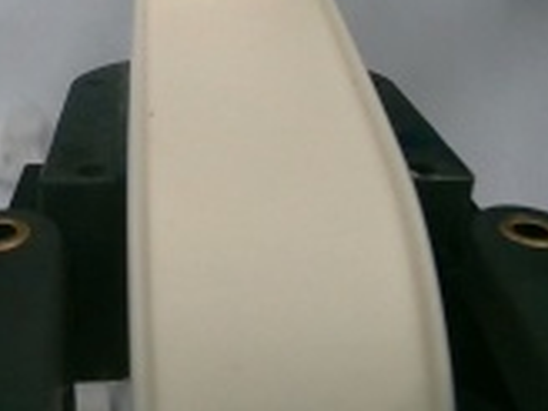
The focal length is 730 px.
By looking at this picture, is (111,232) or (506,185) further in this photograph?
(506,185)

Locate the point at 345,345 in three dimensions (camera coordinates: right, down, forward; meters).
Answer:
(0.006, 0.013, 0.067)

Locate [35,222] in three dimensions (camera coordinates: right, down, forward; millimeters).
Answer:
(-27, 2, 79)

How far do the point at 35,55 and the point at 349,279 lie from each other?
0.241 meters

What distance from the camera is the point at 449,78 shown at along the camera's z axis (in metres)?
0.280

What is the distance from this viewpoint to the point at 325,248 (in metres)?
0.072

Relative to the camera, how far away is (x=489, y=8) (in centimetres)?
30.8

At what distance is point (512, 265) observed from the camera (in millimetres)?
74

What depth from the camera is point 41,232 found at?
0.078 metres

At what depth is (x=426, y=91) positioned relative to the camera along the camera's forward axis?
0.276 metres

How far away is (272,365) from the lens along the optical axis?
0.066m

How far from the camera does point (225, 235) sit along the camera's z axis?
0.073m

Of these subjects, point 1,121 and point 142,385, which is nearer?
point 142,385

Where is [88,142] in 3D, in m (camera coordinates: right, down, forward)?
(-0.024, -0.008, 0.091)

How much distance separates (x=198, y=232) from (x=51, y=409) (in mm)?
24

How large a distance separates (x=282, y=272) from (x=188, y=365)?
13mm

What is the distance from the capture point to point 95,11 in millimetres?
296

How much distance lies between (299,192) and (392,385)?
2.1cm
